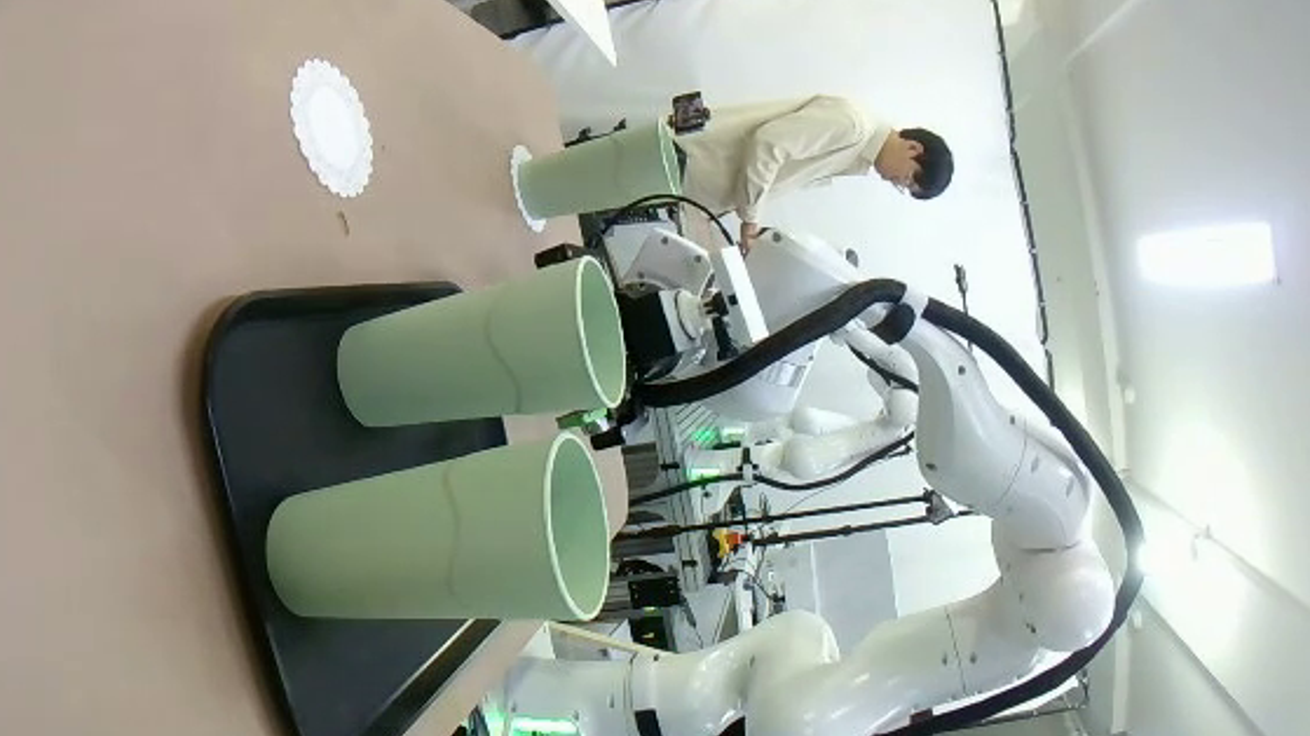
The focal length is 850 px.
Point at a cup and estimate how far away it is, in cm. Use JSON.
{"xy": [495, 533], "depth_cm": 35.1}
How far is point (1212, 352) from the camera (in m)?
2.774
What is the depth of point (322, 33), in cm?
48.9
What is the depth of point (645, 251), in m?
0.658
